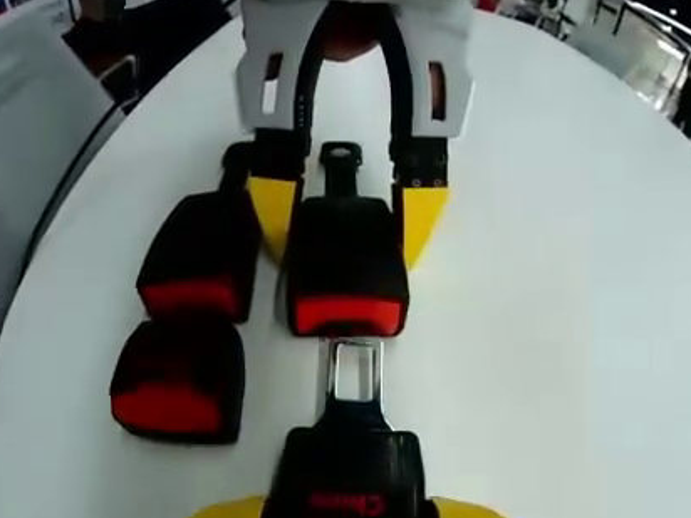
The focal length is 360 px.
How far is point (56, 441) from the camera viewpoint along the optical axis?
113 mm

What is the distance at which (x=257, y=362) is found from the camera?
0.150 metres

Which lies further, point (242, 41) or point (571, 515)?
point (242, 41)

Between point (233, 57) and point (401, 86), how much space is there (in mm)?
399

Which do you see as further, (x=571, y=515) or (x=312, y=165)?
(x=312, y=165)

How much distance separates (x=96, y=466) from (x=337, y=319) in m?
0.132

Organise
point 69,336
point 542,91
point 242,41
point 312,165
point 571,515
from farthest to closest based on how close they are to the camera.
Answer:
1. point 242,41
2. point 542,91
3. point 312,165
4. point 69,336
5. point 571,515

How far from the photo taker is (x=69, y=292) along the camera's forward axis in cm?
17.0

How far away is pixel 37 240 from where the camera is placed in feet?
0.655

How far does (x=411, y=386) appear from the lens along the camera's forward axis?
0.147 m

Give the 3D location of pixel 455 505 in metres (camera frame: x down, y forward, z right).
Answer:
(0.069, 0.081, 0.033)

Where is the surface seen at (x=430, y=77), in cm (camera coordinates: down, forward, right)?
(-8.2, 14.1, 3.7)

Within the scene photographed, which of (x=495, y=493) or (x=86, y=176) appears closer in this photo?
(x=495, y=493)

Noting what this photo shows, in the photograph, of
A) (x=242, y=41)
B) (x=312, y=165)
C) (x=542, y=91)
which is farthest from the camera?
(x=242, y=41)

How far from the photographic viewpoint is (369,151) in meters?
0.264

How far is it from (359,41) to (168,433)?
0.198 metres

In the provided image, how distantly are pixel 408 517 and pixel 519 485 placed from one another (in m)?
0.066

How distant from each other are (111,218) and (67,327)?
0.287ft

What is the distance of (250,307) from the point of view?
163mm

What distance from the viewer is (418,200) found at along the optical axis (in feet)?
0.531

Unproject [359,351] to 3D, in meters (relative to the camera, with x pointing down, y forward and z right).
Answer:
(0.041, 0.155, 0.006)

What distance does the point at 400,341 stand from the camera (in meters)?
0.161

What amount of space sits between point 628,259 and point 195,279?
0.299 m
